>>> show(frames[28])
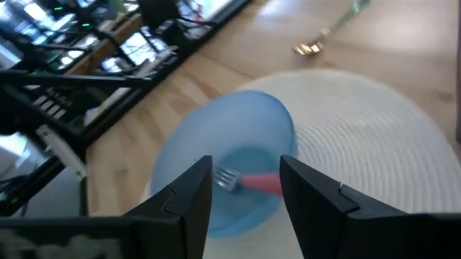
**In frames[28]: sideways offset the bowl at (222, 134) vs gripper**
left 20 millimetres

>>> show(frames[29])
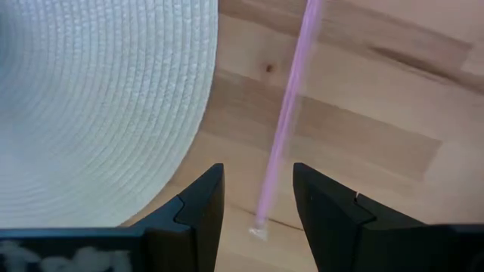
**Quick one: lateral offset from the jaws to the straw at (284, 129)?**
right 19 millimetres

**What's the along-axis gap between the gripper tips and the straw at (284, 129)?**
62 millimetres

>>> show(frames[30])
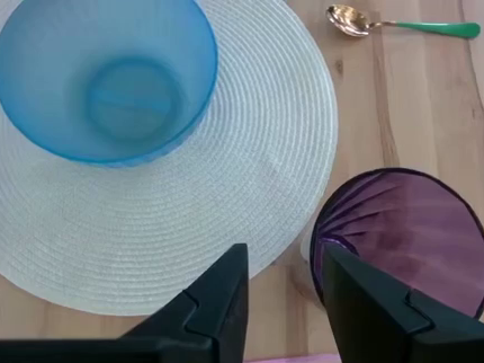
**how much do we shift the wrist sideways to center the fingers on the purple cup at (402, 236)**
right 68 millimetres

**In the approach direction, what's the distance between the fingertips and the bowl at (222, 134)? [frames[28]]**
200 millimetres

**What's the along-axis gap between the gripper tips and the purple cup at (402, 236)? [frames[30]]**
84 millimetres

